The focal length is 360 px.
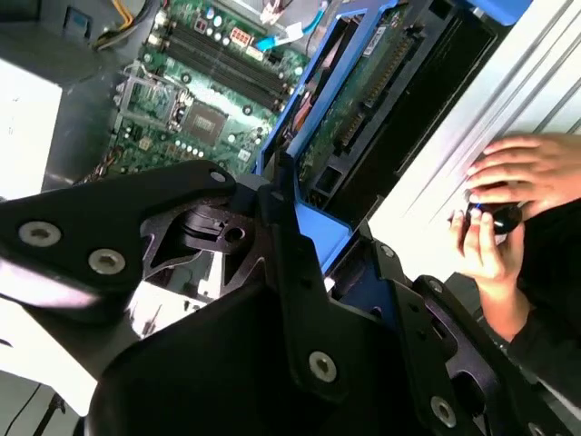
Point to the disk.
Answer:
(359,91)

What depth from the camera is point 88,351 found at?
0.062m

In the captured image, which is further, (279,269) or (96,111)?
(96,111)

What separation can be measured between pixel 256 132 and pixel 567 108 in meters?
0.385

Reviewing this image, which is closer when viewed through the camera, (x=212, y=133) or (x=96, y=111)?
(x=96, y=111)

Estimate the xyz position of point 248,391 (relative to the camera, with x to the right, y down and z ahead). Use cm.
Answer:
(-0.7, 3.1, 6.2)

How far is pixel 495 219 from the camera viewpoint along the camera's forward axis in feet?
1.505

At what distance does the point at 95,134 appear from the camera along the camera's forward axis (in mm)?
379

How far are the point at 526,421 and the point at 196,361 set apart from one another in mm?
74

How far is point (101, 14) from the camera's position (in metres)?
0.371

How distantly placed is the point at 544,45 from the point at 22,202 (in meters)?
0.516

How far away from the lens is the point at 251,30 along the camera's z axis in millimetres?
374

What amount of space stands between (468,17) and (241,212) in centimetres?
8.9

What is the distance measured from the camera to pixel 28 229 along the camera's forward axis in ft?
0.211

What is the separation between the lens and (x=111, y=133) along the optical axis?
1.388 ft

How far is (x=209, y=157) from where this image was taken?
17.44 inches

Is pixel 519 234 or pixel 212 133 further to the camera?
pixel 519 234

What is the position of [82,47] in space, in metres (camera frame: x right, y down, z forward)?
(-0.205, -0.167, 0.352)
